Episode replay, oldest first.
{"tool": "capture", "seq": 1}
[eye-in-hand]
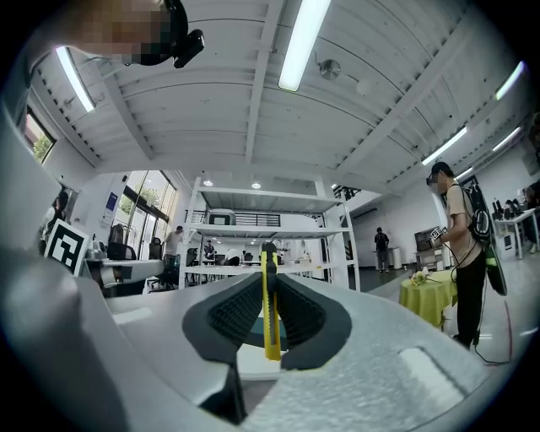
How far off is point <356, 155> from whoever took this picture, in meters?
The distance between the lens and point <356, 155> is 1.94 m.
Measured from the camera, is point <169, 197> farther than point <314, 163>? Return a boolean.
true
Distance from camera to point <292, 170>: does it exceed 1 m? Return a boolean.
true
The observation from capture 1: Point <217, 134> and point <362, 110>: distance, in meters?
distance from point <217, 134> to point <362, 110> is roughly 2.11 m
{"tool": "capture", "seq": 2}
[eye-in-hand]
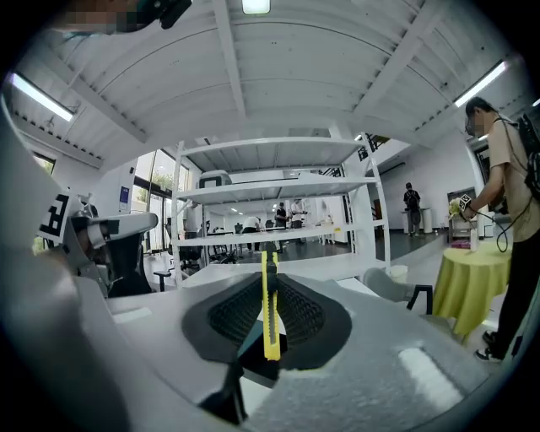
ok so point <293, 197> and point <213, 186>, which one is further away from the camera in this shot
As for point <293, 197> and point <213, 186>, the farther away is point <293, 197>.
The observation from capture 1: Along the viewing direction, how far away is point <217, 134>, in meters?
Point <217, 134> sits 1.65 m from the camera.
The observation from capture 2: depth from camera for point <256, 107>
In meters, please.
Judging by eye, point <256, 107> is 1.57 m from the camera.
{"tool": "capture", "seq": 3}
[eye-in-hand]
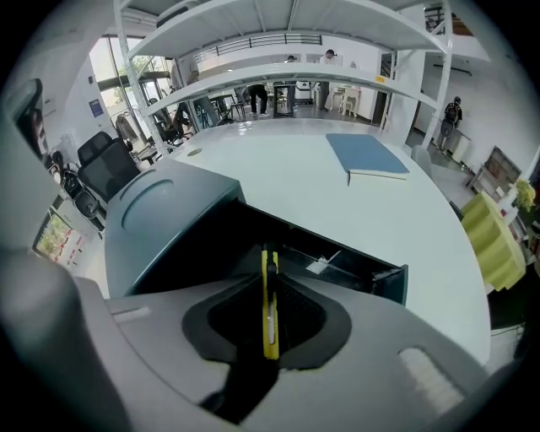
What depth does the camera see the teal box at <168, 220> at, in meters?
The camera's distance to the teal box at <168, 220> comes out to 0.09 m.
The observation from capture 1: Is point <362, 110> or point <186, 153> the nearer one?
In the comparison between point <362, 110> and point <186, 153>, the closer to the camera is point <362, 110>.
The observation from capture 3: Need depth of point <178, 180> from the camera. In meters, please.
The estimated depth of point <178, 180> from the camera is 0.13 m.
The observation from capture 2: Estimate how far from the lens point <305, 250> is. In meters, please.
The distance from the camera to point <305, 250> is 3.41 m.
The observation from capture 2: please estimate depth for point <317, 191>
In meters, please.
The camera's distance to point <317, 191> comes out to 1.34 m.
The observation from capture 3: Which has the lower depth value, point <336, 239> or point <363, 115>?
For point <336, 239> versus point <363, 115>, closer to the camera is point <336, 239>.
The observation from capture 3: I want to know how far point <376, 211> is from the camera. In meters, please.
Point <376, 211> lies at roughly 0.16 m from the camera.
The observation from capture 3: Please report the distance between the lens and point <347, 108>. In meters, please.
Looking through the camera, point <347, 108> is about 2.53 m away.
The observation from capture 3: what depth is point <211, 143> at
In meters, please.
The distance between the lens and point <211, 143> is 0.42 m.
